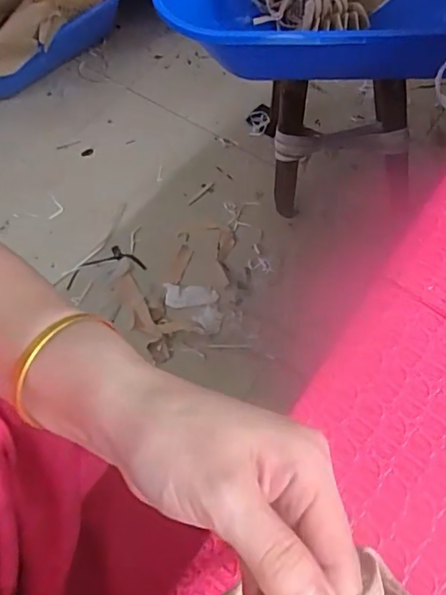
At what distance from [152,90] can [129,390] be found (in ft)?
4.850

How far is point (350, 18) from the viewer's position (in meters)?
0.782

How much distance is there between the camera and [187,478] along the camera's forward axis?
18.6 cm

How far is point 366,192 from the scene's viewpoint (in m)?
1.194

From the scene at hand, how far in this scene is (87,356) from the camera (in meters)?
0.233

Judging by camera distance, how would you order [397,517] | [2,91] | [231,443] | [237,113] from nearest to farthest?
[231,443]
[397,517]
[237,113]
[2,91]

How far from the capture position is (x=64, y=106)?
1533mm

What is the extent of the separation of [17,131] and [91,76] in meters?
0.270

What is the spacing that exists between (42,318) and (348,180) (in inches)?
42.41

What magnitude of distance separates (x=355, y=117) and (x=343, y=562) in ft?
4.627

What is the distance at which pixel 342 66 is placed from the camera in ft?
2.335

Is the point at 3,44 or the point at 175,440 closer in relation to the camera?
the point at 175,440

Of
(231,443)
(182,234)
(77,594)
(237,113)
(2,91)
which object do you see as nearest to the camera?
(231,443)

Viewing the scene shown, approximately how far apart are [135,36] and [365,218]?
1.015 meters

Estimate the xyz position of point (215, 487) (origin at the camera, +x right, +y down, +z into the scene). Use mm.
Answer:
(0, 58, 181)

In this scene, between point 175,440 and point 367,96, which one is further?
point 367,96

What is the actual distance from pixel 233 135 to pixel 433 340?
1215mm

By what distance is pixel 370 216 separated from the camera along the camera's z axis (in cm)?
118.7

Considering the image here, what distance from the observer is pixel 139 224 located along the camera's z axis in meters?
1.309

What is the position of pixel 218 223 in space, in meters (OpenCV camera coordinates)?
(0.001, -0.197, 1.294)

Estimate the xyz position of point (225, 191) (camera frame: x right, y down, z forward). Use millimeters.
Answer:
(16, -287, 1334)

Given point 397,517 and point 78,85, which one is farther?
point 78,85

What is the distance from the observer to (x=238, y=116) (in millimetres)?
1425
